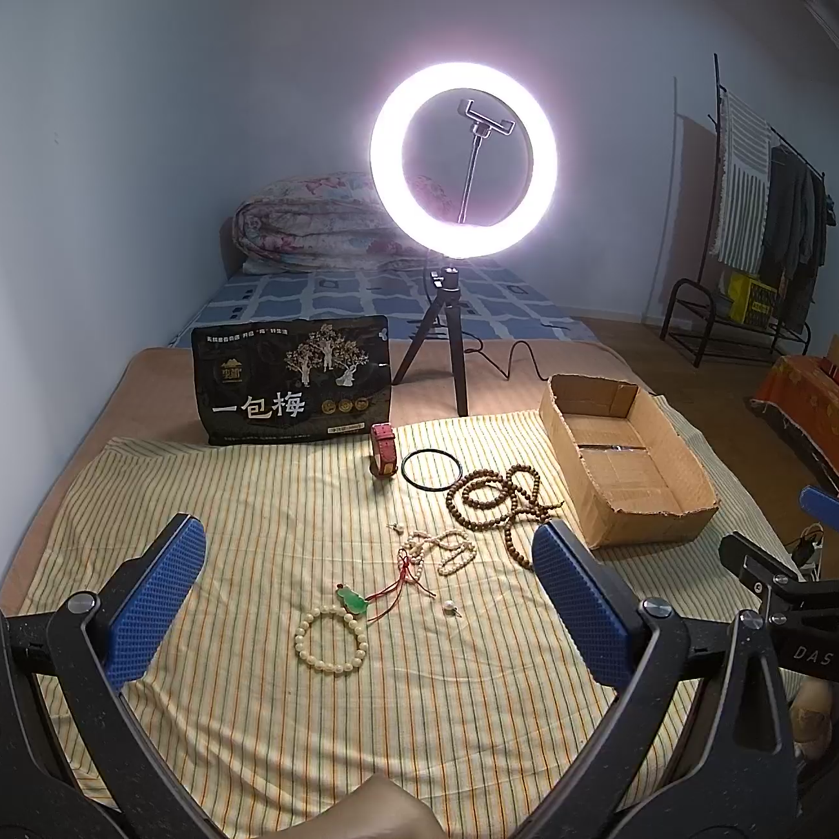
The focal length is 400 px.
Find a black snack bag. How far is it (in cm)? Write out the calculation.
Location: (272, 380)
Endpoints: (195, 387), (390, 374)
Size in pixels = sqrt((390 - 195)**2 + (387 - 374)**2) = 195 px
Physical size ~ 23.2 cm
Depth = focal length * physical size / size in pixels = 400 * 23.2 / 195 = 47.6 cm
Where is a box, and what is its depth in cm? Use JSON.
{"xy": [637, 485], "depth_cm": 40.4}
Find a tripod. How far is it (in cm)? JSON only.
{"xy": [447, 284], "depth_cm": 50.1}
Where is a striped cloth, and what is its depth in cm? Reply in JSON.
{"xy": [472, 709], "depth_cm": 22.3}
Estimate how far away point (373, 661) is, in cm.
26.4
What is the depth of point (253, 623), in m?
0.29
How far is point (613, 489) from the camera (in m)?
0.40
